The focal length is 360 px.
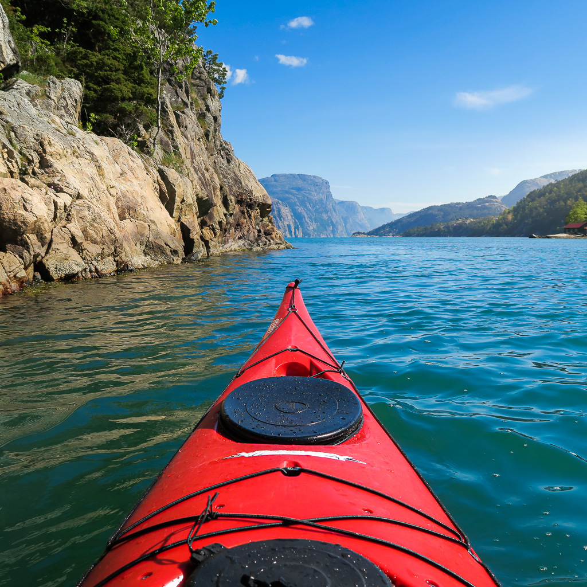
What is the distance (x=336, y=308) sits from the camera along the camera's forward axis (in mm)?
8805

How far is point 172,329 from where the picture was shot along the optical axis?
6.43 meters

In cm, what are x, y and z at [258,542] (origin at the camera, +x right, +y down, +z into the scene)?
(-12, 86, 125)

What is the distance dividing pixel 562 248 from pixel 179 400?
3985 cm

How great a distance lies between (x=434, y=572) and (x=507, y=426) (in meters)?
2.56

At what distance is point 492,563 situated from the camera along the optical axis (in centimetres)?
205

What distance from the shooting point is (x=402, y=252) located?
111ft

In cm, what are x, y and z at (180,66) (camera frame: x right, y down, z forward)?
(-867, -1741, 2784)

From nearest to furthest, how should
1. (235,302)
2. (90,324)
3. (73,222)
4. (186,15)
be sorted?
1. (90,324)
2. (235,302)
3. (73,222)
4. (186,15)

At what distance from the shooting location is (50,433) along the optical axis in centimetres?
323

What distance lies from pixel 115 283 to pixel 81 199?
9.49ft

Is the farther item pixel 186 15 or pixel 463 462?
pixel 186 15

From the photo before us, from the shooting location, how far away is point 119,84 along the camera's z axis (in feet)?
60.2

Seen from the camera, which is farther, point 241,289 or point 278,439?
point 241,289

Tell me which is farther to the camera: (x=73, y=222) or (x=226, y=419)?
(x=73, y=222)

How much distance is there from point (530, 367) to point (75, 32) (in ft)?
84.1

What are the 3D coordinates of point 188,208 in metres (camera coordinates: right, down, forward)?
(-5.92, -4.76, 20.47)

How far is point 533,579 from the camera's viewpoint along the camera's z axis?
1945 mm

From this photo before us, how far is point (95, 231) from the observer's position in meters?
11.5

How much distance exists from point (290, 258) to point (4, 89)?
711 inches

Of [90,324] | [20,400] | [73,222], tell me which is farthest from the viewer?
[73,222]

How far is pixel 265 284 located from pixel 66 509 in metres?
10.4

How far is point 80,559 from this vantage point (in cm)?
203
